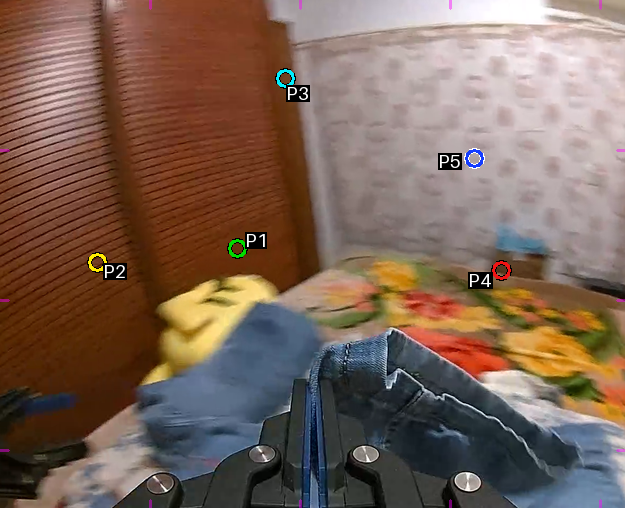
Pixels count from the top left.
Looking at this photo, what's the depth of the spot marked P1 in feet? Approximately 4.1 feet.
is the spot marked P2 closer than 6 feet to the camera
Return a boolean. True
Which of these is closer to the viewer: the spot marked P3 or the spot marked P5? The spot marked P3.
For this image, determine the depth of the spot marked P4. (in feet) Approximately 5.4 feet.
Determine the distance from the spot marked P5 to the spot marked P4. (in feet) Approximately 2.2 feet.
